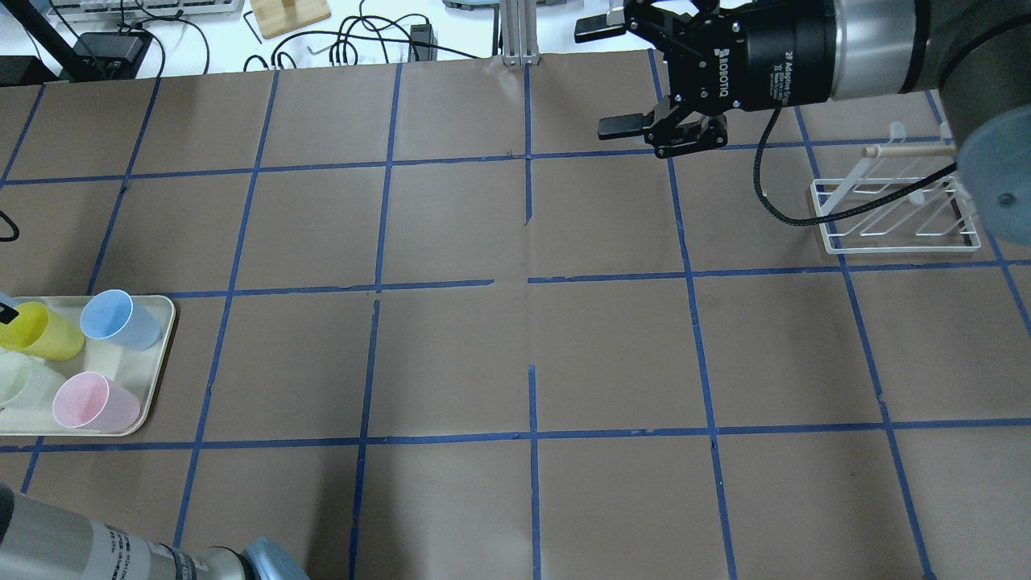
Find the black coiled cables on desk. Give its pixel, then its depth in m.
(413, 29), 1.214 m
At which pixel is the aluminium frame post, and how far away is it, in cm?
(519, 25), 98.8 cm
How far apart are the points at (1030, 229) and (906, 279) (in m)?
0.63
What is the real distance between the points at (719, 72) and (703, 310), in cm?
49.2
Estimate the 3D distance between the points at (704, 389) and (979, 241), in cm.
49.9
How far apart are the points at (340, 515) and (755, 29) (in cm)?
72.6
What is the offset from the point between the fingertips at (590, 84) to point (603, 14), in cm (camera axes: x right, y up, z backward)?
0.3, 3.2, 5.0
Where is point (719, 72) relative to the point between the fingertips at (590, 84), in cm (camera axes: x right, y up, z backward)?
9.0, -0.6, 4.2
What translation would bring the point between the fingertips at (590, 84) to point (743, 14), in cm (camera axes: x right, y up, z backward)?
9.5, 2.1, 7.2
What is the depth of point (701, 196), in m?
0.93
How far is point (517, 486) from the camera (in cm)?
75.8
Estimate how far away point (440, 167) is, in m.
0.98
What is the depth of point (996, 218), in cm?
30.2
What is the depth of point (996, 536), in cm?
70.7
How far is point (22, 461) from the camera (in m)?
0.81
